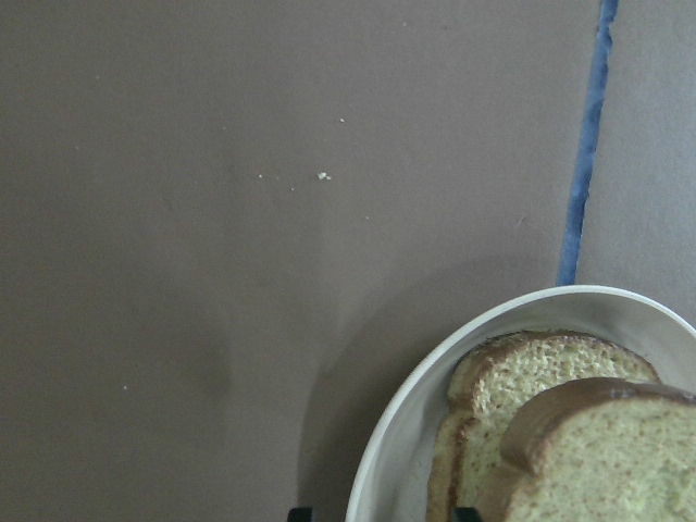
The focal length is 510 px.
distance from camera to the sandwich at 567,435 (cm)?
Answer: 16.0 cm
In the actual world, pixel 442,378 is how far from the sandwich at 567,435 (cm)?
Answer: 5.8 cm
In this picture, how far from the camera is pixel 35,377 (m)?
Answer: 0.178 m
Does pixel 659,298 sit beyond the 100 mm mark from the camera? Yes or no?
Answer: yes
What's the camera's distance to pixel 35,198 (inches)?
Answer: 7.0 in
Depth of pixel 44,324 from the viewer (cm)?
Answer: 17.9 cm
